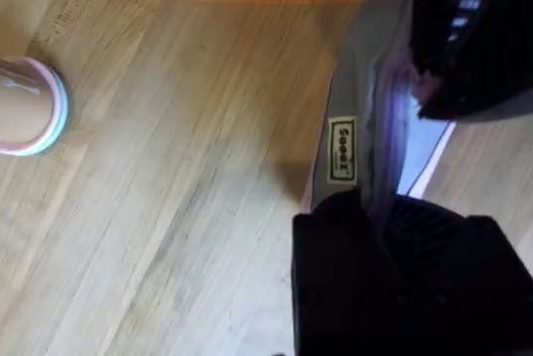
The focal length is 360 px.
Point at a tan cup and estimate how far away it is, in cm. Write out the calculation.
Location: (15, 104)
Edges: (11, 63), (11, 141)
Span in pixels = 141 - 63 = 78 px
Real span: about 5.7 cm
Depth = focal length * real span / span in pixels = 360 * 5.7 / 78 = 26.3 cm
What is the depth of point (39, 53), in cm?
30.4
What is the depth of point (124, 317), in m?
0.28
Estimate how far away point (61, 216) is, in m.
0.29
